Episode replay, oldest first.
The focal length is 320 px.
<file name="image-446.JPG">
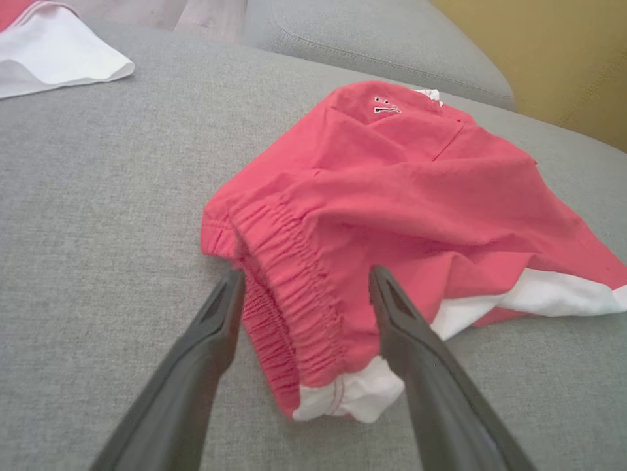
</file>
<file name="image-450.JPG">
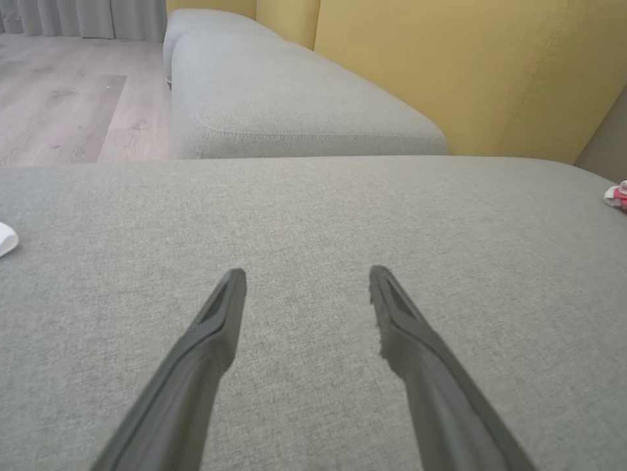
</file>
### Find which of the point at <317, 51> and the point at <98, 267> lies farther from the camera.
the point at <317, 51>

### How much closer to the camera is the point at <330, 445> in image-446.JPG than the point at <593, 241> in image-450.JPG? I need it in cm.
17.6 centimeters

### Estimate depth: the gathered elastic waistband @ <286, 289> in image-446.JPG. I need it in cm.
11.7 centimeters

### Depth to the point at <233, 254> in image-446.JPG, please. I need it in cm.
14.6 centimeters

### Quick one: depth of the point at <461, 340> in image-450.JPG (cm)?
18.5 centimeters

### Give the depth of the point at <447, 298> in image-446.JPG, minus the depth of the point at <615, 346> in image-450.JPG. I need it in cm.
-3.6 centimeters

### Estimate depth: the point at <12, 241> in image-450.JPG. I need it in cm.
18.7 centimeters

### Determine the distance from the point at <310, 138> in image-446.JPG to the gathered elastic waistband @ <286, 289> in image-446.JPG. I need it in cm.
10.8 centimeters

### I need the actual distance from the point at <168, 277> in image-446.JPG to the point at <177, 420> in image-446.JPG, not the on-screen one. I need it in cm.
10.6 centimeters

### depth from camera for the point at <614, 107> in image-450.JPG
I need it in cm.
71.6 centimeters

